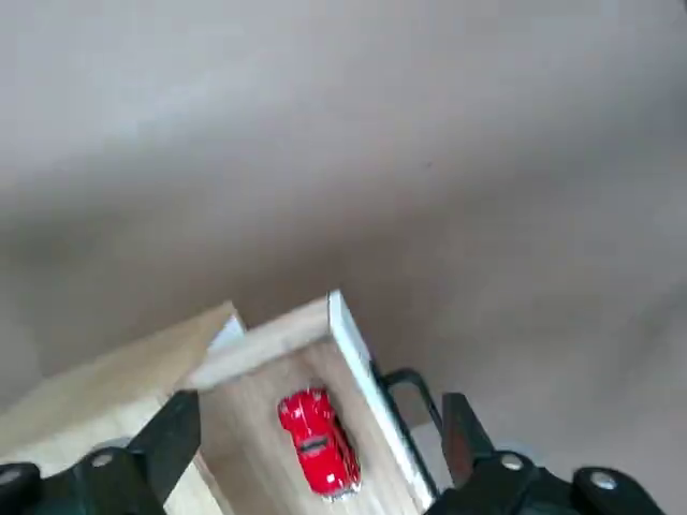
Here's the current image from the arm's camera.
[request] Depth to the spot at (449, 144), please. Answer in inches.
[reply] 17.5
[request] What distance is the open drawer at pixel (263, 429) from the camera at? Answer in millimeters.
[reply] 383
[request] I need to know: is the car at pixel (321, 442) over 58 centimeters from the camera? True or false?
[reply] False.
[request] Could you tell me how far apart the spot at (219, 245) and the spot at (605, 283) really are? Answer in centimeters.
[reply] 44.5
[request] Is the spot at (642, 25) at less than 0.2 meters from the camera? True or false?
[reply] False.
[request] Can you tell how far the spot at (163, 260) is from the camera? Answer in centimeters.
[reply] 47.0
